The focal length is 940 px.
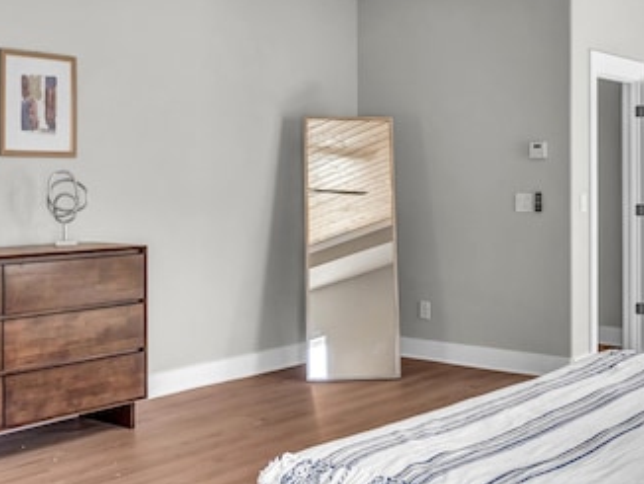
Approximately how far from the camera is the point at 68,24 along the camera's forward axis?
505cm

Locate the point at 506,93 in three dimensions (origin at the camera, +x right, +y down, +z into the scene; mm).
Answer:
(1183, -951, 5929)

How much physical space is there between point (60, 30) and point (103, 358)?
1.70m

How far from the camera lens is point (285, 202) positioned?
6233mm

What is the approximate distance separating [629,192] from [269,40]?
2.63 m

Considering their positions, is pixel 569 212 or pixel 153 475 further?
pixel 569 212

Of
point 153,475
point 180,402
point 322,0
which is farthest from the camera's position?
point 322,0

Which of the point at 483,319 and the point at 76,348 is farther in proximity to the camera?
the point at 483,319

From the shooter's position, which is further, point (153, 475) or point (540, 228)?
point (540, 228)

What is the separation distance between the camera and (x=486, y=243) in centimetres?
609

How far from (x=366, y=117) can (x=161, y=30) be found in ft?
5.08

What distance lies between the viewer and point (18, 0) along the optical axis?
4.85 metres

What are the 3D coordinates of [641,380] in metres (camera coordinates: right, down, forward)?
(1.04, 0.45, 2.99)

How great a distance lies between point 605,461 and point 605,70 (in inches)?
165

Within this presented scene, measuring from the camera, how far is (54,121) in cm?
500

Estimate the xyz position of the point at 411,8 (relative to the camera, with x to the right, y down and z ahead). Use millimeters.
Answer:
(615, -1597, 6380)

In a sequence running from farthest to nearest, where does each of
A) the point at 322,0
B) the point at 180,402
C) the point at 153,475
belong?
the point at 322,0 > the point at 180,402 > the point at 153,475

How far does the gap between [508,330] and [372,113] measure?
1.84 m

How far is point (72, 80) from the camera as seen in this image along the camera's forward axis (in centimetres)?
506

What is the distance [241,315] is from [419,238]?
4.40ft

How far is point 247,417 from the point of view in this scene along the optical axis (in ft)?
16.4

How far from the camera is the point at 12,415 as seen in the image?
4.37 meters

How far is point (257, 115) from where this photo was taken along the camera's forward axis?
6015 millimetres
